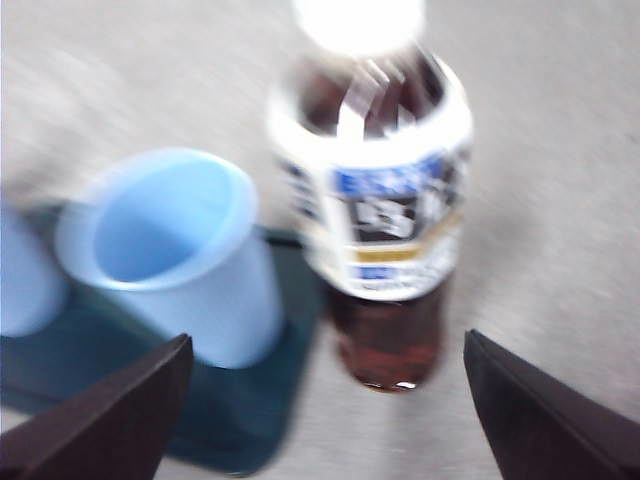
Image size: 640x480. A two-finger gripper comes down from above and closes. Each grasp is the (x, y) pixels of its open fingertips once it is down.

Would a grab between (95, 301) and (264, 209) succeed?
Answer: Yes

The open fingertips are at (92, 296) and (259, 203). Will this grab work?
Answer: Yes

